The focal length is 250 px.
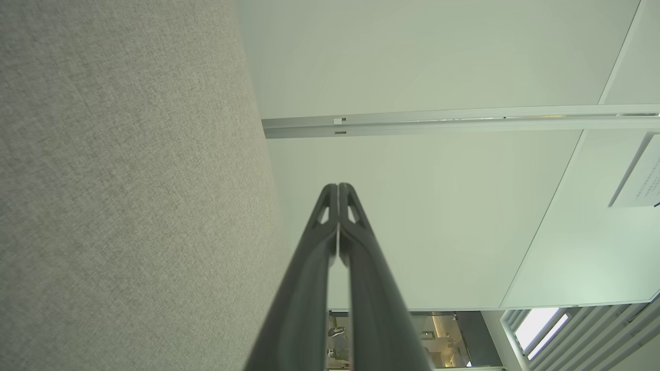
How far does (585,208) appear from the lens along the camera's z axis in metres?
0.815

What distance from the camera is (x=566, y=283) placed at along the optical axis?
1.002 meters

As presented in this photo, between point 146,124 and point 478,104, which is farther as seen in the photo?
point 478,104

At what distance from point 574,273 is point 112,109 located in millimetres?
1462

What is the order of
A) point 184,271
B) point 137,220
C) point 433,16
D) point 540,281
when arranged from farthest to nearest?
point 540,281 → point 433,16 → point 184,271 → point 137,220

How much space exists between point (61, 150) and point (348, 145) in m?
0.697

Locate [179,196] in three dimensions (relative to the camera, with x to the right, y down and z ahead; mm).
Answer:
(-129, 18, 209)

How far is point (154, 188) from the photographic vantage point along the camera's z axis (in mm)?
183

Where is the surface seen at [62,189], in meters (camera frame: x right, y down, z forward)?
(-0.141, 0.008, 0.124)

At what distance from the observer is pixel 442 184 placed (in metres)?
0.820

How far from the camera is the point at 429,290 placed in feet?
3.579

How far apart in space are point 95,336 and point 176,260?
0.071 metres

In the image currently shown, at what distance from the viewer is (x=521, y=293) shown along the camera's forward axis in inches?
41.49

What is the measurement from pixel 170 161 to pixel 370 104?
23.22 inches

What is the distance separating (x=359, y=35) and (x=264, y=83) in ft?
0.925

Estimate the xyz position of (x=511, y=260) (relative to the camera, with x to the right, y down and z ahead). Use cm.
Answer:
(71.0, 34.3, 96.7)

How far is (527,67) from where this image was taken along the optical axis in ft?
1.984

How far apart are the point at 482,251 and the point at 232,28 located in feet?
3.525

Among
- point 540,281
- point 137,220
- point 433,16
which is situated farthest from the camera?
point 540,281

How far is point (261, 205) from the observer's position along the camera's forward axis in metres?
0.389

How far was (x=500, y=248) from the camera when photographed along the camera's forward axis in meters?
0.940

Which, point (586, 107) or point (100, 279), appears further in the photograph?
point (586, 107)

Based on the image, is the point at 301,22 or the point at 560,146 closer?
the point at 301,22
